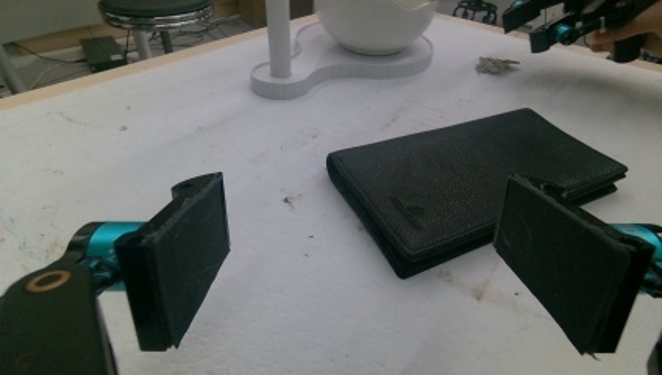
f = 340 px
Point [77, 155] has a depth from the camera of 9.3 in.
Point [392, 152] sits 9.1 in from the camera.
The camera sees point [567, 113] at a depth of 13.0 in.
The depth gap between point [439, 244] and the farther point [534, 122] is 4.0 in.
